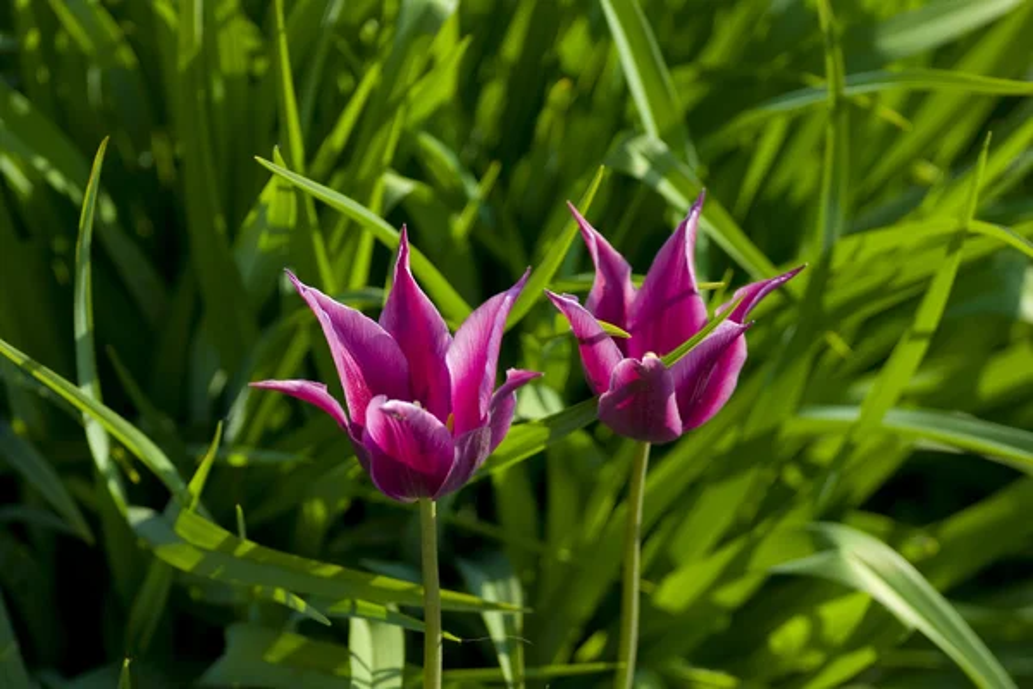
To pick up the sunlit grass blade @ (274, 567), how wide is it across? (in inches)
roughly 0.4 inches

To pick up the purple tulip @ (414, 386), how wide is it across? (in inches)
roughly 2.6 inches

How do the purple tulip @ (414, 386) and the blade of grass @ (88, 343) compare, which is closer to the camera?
the purple tulip

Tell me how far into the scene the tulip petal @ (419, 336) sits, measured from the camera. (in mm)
roughly 486 millimetres

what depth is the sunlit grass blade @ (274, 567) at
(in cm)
roughly 55.3 centimetres

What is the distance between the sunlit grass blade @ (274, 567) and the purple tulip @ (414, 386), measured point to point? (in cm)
roughly 9.2 centimetres

